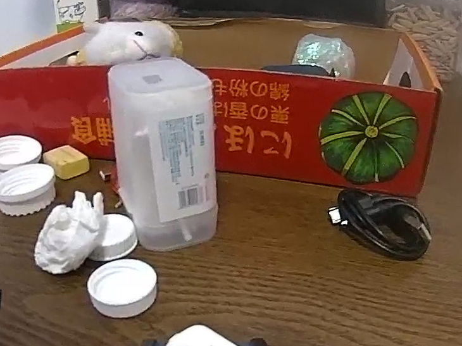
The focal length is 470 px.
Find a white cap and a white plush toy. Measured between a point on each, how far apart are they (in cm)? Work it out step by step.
White cap: at (123, 286), depth ≈ 20.1 cm
White plush toy: at (112, 41), depth ≈ 33.2 cm
Difference across the image ≈ 17.5 cm
Depth difference = 33.2 - 20.1 = 13.1 cm
Distance = √(difference across the image² + depth difference²) = √(17.5² + 13.1²) = 21.9 cm
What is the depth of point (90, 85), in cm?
29.4
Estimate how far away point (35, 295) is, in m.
0.212
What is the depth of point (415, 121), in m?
0.245
